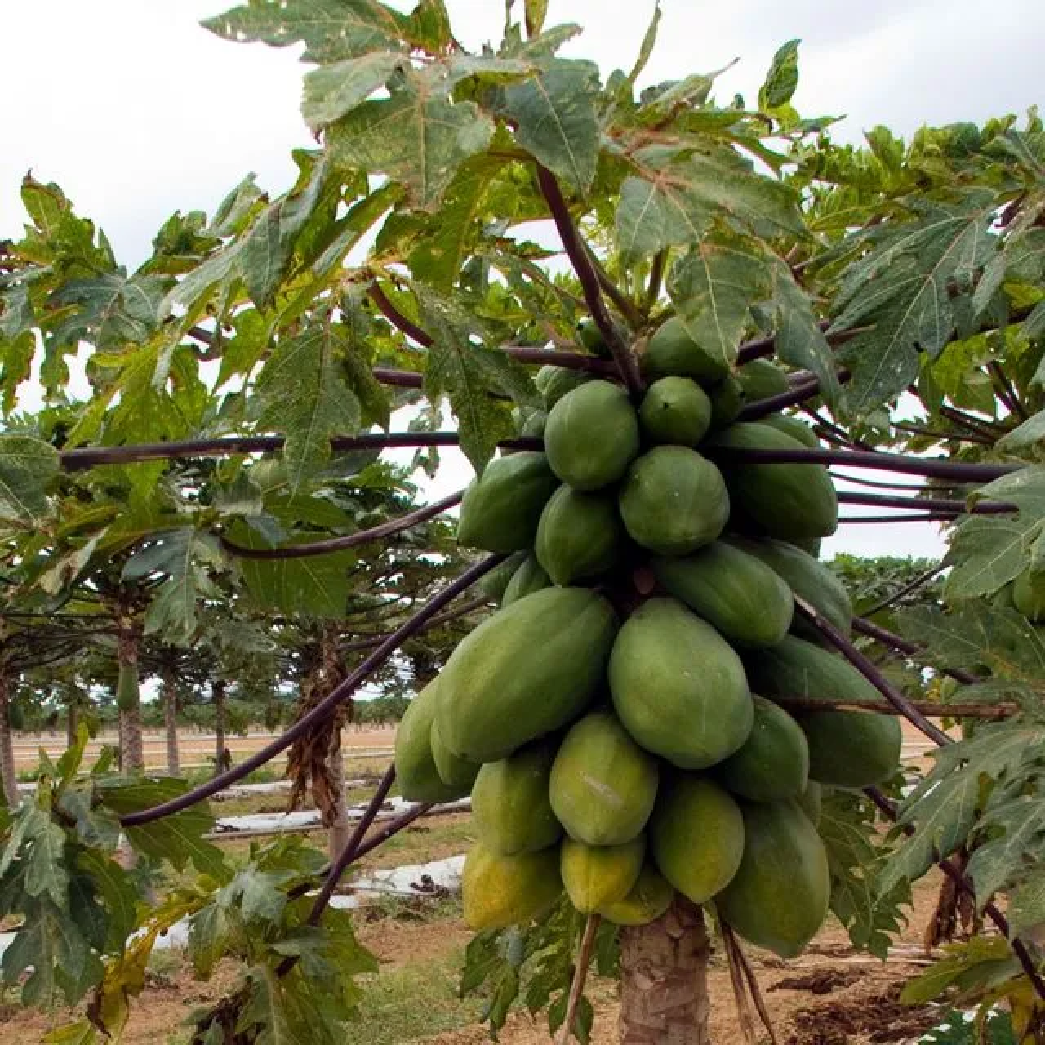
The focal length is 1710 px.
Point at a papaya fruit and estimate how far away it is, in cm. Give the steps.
Position in the image: (524, 671)
Opposite edges: (444, 742), (604, 600)
Size in the image = sqrt((604 - 444)^2 + (742 - 600)^2) = 214 px
Physical size: about 25.3 cm
Distance = focal length * physical size / size in the image = 1710 * 25.3 / 214 = 202.2 cm
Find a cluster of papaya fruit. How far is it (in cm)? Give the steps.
Position in the image: (652, 663)
Opposite edges: (637, 923), (671, 320)
Size in the image = sqrt((671 - 637)^2 + (923 - 320)^2) = 604 px
Physical size: about 72.6 cm
Distance = focal length * physical size / size in the image = 1710 * 72.6 / 604 = 205.5 cm
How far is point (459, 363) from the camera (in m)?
2.050
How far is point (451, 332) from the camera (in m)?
2.035
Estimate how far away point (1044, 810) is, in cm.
203.8
